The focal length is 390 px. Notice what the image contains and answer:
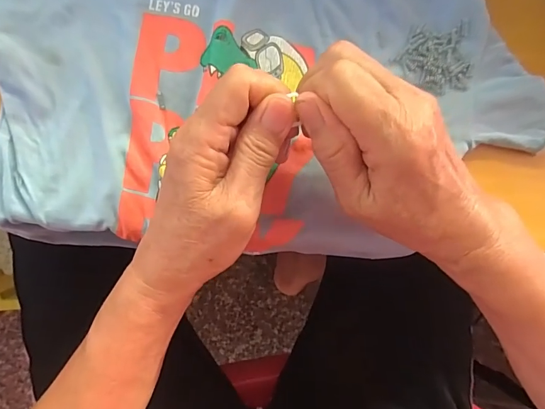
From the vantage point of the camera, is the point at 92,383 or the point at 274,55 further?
the point at 274,55

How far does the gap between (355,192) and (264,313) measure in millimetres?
635

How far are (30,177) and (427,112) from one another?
0.237m

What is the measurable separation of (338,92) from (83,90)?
175mm

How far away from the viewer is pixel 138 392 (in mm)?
235

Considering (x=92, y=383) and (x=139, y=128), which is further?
(x=139, y=128)

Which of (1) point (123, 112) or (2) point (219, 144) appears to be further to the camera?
(1) point (123, 112)

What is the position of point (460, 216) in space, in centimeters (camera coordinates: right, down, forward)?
(9.6, 0.6, 20.9)

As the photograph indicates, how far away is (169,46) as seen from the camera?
264 millimetres

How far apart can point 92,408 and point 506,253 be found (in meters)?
0.239

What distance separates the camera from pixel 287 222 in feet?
0.875

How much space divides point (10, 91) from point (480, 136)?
1.051 feet

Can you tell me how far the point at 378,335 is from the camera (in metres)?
0.392

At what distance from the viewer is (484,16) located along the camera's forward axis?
0.287 metres

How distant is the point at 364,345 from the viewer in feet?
1.296

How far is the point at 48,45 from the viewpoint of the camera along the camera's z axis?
24.8 cm

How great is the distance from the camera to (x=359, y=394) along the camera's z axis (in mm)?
382

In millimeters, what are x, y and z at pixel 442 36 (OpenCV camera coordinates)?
(122, -123, 289)

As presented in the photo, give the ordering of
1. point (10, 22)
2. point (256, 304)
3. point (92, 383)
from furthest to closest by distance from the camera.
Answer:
point (256, 304) → point (10, 22) → point (92, 383)

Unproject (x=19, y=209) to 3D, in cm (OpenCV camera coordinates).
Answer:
(-16.3, 0.3, 23.9)

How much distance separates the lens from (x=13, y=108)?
0.797 ft

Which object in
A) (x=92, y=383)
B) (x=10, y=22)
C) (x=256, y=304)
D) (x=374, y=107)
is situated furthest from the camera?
(x=256, y=304)

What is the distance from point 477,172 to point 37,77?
1.032 feet
